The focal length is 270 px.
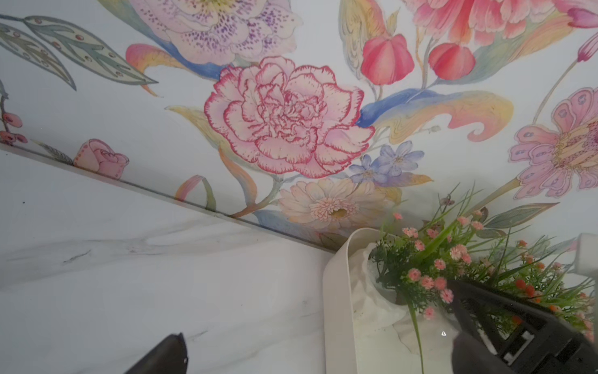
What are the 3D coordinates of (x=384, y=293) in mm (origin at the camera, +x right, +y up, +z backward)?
(97, -112, -297)

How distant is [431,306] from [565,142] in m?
0.206

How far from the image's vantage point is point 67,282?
25.3cm

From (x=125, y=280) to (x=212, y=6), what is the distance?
0.784 feet

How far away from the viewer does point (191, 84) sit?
0.250 metres

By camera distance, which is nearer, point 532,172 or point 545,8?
point 545,8

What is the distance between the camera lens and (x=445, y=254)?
25.3 cm

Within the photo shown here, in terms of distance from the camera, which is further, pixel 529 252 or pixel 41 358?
pixel 529 252

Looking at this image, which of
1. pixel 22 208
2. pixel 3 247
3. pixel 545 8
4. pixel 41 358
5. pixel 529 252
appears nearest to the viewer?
pixel 545 8

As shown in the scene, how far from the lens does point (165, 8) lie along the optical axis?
210 mm

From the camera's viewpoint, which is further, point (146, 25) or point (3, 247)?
point (3, 247)

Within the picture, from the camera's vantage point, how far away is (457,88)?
229 millimetres

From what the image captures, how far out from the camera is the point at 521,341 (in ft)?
0.590

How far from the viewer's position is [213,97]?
25.7 cm

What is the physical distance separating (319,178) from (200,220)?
152 mm

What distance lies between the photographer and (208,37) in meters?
0.221

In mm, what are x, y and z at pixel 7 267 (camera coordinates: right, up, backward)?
(-239, -63, -243)

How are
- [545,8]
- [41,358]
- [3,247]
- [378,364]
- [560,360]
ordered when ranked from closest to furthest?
[560,360] < [545,8] < [41,358] < [3,247] < [378,364]

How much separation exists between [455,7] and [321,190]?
0.673 feet

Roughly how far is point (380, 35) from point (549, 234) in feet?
1.232

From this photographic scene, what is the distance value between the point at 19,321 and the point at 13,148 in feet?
0.584

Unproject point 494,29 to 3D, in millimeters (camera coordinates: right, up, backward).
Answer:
(147, 110, -196)

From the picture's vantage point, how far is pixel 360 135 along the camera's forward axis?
0.887 ft
